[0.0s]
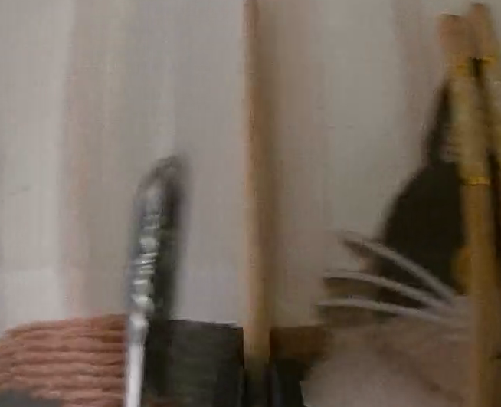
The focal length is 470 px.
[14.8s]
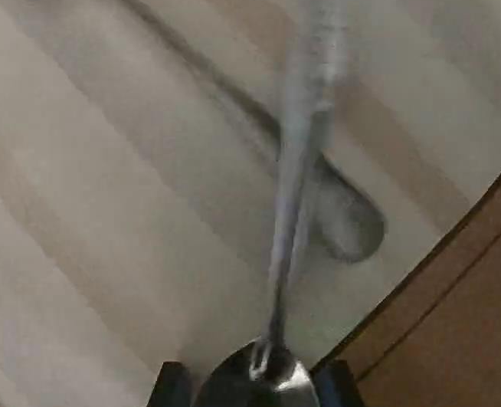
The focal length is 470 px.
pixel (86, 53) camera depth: 12.5 centimetres
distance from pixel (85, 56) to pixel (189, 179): 4.8 centimetres
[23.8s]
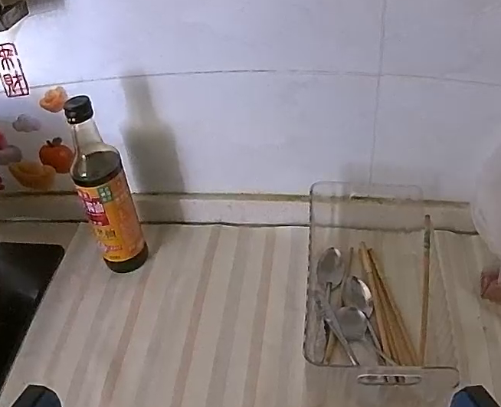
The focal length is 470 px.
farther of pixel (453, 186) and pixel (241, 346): pixel (453, 186)
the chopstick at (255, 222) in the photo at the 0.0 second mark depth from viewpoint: 12.8 centimetres
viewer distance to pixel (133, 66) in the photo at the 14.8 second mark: 12.4 centimetres
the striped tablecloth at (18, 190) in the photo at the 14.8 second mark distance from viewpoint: 12.3 centimetres
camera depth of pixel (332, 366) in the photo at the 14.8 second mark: 10.9 centimetres
